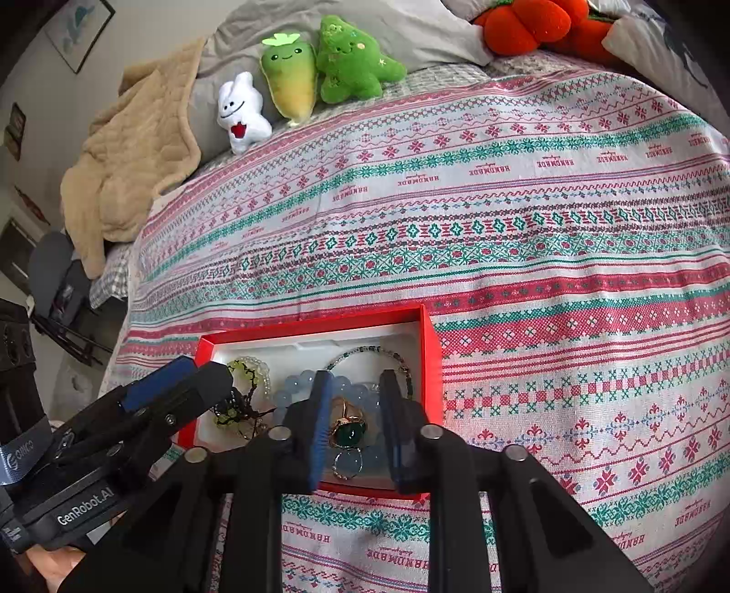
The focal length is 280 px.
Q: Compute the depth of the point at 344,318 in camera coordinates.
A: 15.9 cm.
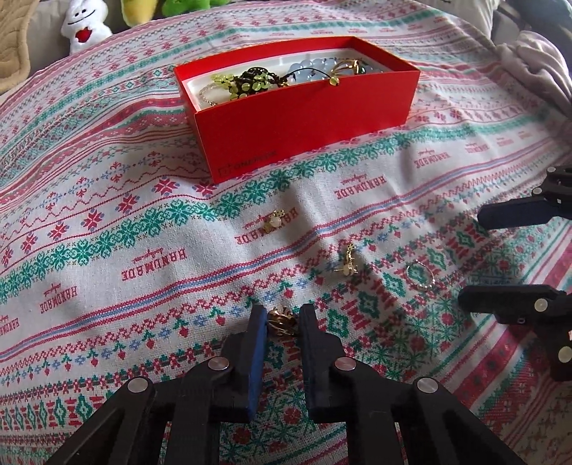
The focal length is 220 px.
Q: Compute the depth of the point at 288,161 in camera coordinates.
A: 18.1 cm.
